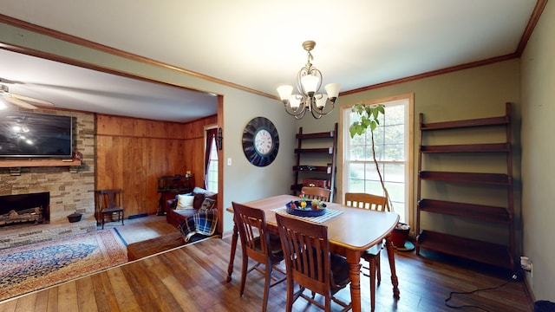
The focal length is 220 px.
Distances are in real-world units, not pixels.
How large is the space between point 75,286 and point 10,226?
3.98m

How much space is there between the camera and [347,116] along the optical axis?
12.6 ft

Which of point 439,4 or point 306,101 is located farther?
point 306,101

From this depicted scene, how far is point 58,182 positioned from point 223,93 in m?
4.42

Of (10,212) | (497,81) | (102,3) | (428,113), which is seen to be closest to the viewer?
(102,3)

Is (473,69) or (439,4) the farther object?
(473,69)

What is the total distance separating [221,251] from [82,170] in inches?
173

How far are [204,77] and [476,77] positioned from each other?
3.47 m

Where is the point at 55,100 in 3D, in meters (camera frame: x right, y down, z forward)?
(-4.10, -1.04, 4.11)

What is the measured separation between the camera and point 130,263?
8.28 ft

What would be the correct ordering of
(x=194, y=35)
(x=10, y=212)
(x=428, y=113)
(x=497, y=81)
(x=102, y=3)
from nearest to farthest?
(x=102, y=3) < (x=194, y=35) < (x=497, y=81) < (x=428, y=113) < (x=10, y=212)

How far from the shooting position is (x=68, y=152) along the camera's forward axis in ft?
15.6

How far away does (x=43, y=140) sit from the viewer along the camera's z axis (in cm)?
449

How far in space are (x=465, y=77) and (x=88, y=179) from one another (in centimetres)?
725

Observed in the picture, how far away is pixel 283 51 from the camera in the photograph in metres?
2.39

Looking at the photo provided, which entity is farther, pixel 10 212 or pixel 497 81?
pixel 10 212

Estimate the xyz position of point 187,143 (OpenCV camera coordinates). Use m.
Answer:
(-2.66, -0.37, 6.57)

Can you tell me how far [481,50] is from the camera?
2387mm

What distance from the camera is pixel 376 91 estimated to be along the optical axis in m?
3.50

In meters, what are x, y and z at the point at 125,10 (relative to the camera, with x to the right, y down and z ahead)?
(-1.19, -1.14, 1.74)

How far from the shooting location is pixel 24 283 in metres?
2.71

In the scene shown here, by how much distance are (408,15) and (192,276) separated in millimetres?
3107

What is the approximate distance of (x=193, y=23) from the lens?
1.91m
